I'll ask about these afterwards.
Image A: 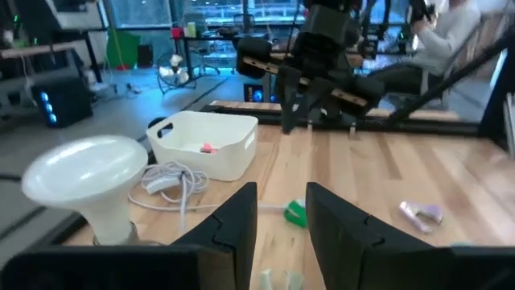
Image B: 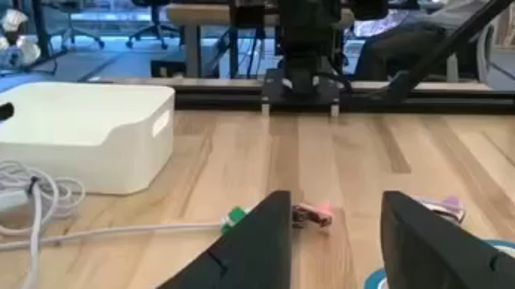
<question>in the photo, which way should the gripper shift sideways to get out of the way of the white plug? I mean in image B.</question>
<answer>Right</answer>
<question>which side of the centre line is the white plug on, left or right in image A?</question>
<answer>Left</answer>
